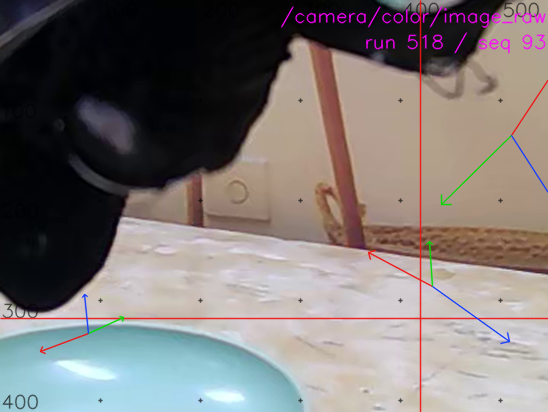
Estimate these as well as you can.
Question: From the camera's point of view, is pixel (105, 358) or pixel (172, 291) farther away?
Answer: Pixel (172, 291).

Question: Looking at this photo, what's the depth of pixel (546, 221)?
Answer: ~38.0 centimetres.

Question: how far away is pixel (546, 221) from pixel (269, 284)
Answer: ~14.1 centimetres.

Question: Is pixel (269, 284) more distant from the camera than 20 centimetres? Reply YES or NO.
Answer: YES.

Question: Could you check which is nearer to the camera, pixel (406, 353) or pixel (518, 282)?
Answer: Pixel (406, 353).

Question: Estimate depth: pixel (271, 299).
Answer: ~32.4 centimetres.

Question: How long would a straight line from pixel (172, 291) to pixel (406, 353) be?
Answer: ~10.9 centimetres.

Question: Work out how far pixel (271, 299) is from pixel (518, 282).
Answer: ~12.2 centimetres.

